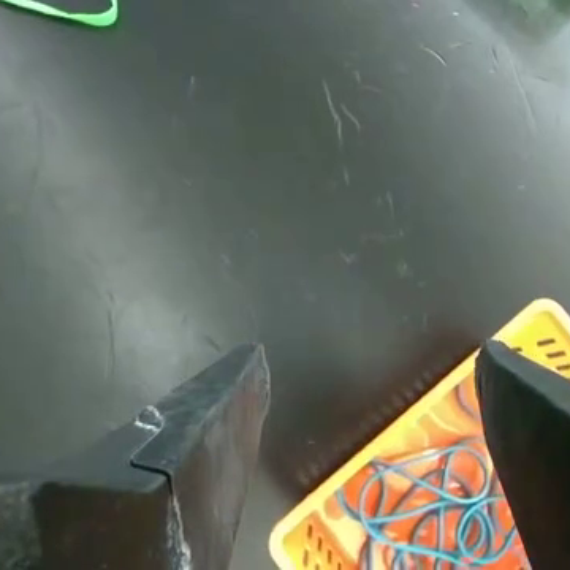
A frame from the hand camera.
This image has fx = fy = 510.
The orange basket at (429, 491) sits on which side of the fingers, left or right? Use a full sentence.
The orange basket at (429, 491) lies to the gripper's right.

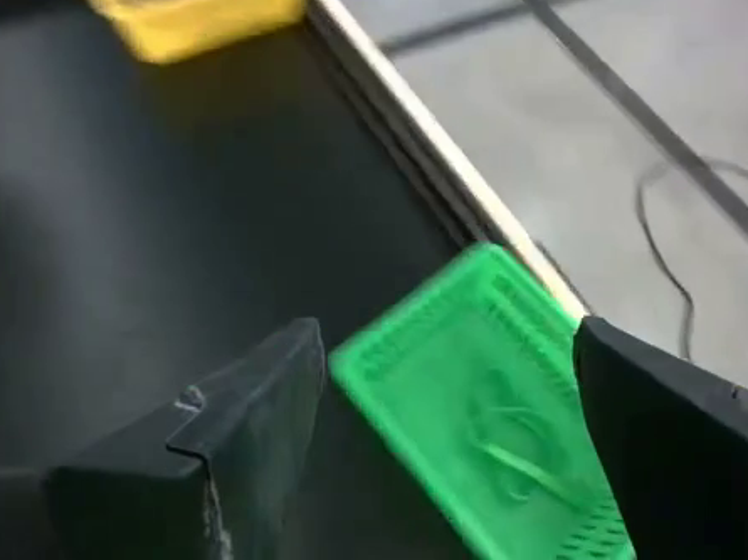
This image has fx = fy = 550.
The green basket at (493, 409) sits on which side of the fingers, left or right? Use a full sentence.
The green basket at (493, 409) lies to the gripper's right.

